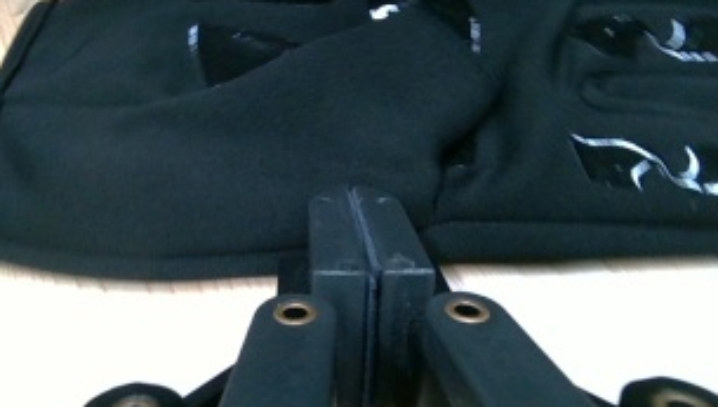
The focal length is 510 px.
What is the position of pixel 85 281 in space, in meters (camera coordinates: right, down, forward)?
(-0.059, 0.017, 0.106)

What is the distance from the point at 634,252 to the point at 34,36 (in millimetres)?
176

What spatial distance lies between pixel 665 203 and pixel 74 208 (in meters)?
0.127

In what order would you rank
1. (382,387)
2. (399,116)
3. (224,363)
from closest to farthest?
(382,387), (224,363), (399,116)

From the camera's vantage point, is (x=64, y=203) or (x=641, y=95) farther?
(x=641, y=95)

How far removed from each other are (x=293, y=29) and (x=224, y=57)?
2.2cm

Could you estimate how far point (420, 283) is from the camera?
0.237 feet

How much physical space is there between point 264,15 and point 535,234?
9.7cm

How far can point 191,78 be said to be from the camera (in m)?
0.133

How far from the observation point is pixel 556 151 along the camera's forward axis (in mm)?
119

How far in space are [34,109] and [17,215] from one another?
34mm

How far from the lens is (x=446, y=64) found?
0.426ft

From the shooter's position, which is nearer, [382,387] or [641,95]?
[382,387]

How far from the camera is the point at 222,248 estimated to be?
106 millimetres

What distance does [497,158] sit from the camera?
0.118m

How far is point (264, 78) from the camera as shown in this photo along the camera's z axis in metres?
0.126

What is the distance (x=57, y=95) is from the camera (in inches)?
5.18

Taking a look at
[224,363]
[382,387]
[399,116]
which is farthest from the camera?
[399,116]

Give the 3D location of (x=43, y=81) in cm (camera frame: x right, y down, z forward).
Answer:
(-8.9, -3.5, 13.6)

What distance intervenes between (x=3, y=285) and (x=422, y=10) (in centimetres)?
12.7

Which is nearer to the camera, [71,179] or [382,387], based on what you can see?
[382,387]

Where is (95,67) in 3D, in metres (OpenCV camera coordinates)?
(-0.075, -0.039, 0.137)

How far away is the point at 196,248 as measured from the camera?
0.106 m
